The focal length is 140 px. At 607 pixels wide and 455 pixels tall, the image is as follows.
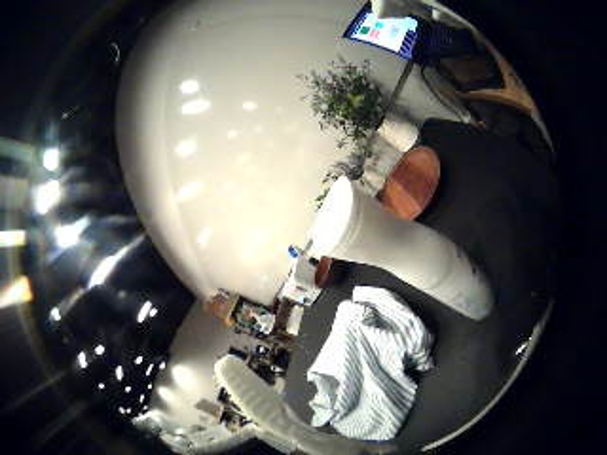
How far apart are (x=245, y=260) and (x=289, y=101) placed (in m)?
1.414

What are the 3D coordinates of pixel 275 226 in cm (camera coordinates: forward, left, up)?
(101.2, 18.0, -1.3)

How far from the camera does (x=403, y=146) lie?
37.9 cm

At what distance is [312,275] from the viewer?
818 millimetres

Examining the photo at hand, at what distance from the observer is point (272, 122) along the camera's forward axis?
0.596m

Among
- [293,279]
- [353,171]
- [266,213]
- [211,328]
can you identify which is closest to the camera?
[353,171]

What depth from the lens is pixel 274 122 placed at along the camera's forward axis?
1.949 feet

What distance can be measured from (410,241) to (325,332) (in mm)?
586

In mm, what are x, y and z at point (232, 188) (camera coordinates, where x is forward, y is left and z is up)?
(910, 471, 247)

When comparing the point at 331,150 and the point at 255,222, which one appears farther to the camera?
the point at 255,222

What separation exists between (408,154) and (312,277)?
74.8 centimetres

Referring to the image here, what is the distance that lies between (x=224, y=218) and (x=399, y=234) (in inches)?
49.44

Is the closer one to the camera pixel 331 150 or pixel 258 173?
pixel 331 150

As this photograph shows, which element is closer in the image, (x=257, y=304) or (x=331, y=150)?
(x=331, y=150)

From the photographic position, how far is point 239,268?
1.584 m

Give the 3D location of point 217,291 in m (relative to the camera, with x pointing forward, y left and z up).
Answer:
(2.580, 1.762, -1.390)

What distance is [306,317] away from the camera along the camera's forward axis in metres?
0.765

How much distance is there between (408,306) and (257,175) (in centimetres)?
88.3

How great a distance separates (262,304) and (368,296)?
2347mm

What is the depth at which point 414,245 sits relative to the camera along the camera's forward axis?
77 mm

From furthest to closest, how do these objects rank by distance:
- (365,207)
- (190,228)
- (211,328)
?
(211,328) > (190,228) > (365,207)

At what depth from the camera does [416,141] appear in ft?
1.146

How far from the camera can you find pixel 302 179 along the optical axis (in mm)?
747
